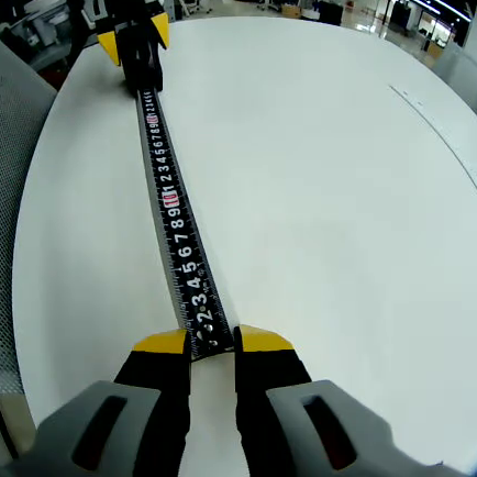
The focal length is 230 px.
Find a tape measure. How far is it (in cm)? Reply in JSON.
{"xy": [191, 284], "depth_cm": 12.9}
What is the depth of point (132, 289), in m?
0.144
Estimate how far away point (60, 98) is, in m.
0.285
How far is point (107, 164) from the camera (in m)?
0.198
